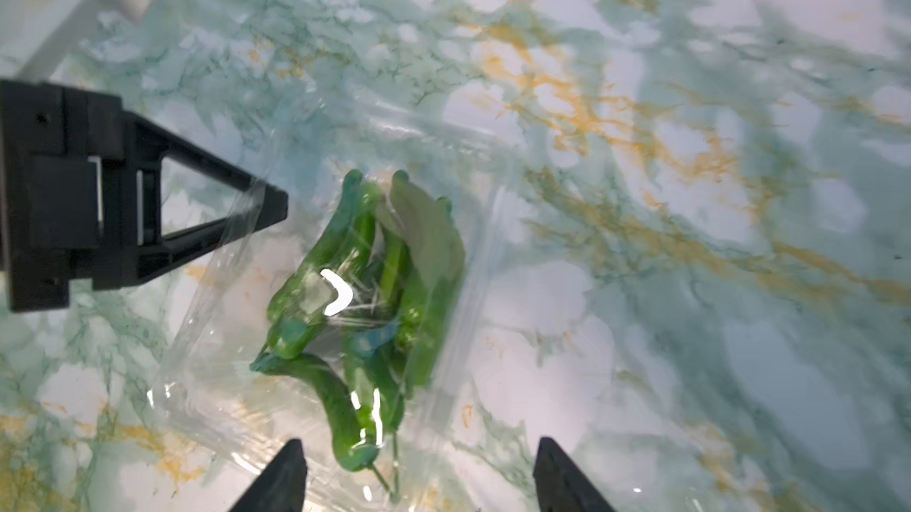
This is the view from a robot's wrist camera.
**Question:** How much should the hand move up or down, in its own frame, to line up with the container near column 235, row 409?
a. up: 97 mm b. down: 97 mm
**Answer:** b

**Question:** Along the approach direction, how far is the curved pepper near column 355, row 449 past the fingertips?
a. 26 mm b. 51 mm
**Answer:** b

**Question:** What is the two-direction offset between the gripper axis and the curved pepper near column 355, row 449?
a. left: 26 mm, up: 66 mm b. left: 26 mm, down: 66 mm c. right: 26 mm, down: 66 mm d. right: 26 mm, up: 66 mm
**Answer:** b

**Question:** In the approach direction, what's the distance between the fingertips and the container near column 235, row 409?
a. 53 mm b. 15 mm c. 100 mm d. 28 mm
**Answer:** c

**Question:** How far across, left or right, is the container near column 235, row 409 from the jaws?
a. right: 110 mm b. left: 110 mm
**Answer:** b

